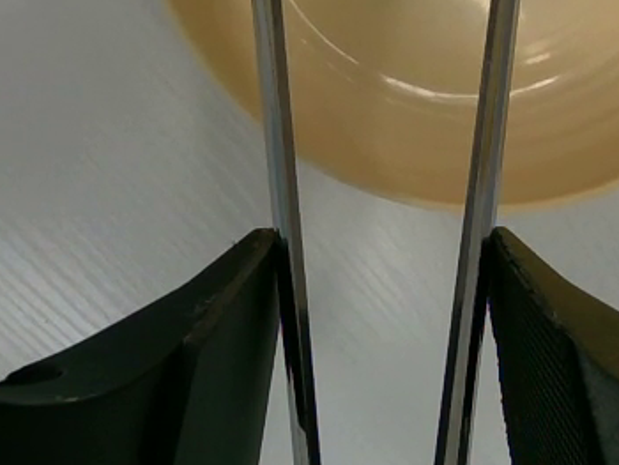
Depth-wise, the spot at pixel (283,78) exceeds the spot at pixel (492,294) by 5.8 cm.
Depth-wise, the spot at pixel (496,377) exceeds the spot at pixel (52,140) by 3.3 cm.
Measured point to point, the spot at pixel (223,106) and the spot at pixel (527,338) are 13.2 cm apart.
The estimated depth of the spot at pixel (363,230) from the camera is 22.5 cm.
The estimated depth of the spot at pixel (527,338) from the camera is 10.6 cm.
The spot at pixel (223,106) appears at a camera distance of 21.1 cm.
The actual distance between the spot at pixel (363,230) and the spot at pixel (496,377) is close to 7.3 cm.
